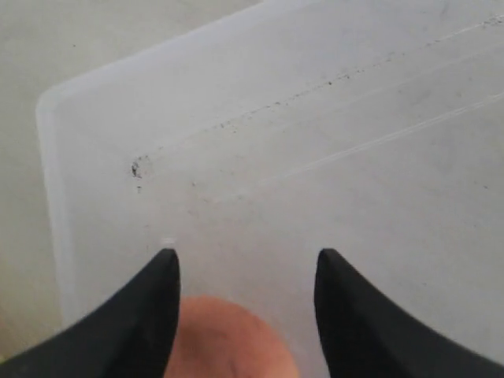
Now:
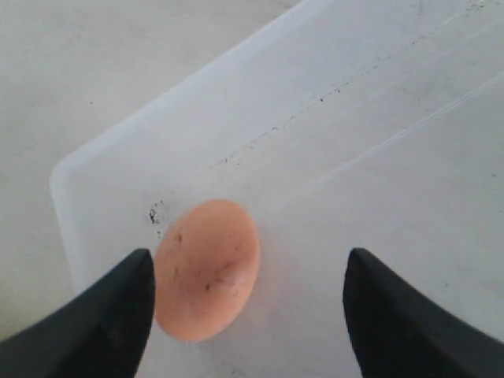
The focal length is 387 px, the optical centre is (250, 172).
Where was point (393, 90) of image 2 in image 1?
[391, 91]
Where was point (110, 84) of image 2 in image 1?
[98, 28]
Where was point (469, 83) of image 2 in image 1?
[465, 98]
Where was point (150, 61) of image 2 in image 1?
[145, 12]
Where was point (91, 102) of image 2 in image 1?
[74, 43]
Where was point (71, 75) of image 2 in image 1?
[56, 10]
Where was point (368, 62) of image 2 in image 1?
[371, 58]
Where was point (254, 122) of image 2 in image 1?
[246, 97]
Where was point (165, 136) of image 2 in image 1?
[150, 94]
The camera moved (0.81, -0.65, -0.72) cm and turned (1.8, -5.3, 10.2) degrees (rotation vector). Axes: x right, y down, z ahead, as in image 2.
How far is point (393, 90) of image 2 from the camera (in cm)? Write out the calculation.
Match in image 1: (391, 91)
Lens distortion: small
Without the rotation = (391, 91) rotated by (-1.8, 5.3, -10.2) degrees = (415, 73)
Shift in x = 415 - 393 = 22 px
Pixels from centre = 415 - 250 = 165 px
Depth = (focal length * move right - pixels from centre * move ahead) / shift = (387 * 0.81 - 165 * (-0.72)) / 22 = (313.47 - (-118.8)) / 22 = 432.27 / 22 = 19.6 cm
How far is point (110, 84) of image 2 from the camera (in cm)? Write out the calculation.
Match in image 1: (98, 28)
Lens distortion: small
Without the rotation = (98, 28) rotated by (-1.8, 5.3, -10.2) degrees = (118, 71)
Shift in y = 71 - 84 = -13 px
Pixels from centre = 71 - 172 = -101 px
Depth = (focal length * move down - pixels from centre * move ahead) / shift = (387 * (-0.65) - (-101) * (-0.72)) / (-13) = (-251.55 - 72.72) / (-13) = -324.27 / (-13) = 24.9 cm
